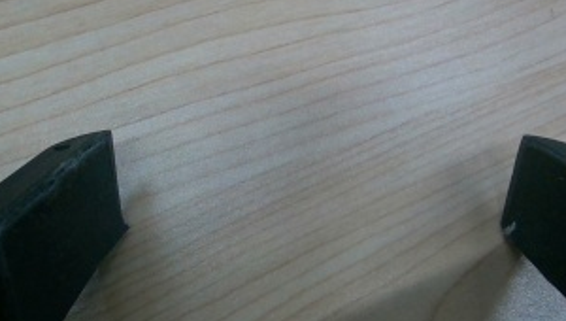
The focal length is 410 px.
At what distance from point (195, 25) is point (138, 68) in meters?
0.021

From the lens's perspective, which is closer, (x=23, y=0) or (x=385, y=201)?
(x=385, y=201)

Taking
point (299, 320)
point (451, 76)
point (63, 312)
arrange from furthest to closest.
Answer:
point (451, 76) → point (299, 320) → point (63, 312)

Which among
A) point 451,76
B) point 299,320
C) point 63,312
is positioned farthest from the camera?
point 451,76

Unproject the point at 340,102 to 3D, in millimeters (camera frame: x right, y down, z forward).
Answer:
(16, -16, 111)

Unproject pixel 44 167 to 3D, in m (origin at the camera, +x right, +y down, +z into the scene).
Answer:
(-0.042, 0.001, 0.070)

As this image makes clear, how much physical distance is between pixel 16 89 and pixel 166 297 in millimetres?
72

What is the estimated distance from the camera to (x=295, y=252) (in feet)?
0.316

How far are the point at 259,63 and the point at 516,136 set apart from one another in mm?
72

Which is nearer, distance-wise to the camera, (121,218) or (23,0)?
(121,218)

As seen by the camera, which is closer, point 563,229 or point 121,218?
point 563,229

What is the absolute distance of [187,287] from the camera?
3.66 inches

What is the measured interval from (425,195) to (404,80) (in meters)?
0.033

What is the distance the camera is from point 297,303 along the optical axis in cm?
9.2

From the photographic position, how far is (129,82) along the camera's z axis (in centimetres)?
11.2

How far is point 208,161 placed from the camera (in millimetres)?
104

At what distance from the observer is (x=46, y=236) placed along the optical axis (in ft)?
0.211

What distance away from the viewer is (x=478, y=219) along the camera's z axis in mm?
100

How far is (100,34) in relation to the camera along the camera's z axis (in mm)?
117

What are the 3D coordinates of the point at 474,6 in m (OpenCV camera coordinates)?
(0.059, -0.047, 0.124)

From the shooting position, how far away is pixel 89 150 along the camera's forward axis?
7.6 cm

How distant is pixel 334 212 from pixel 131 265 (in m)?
0.049

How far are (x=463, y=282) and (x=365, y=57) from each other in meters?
0.063
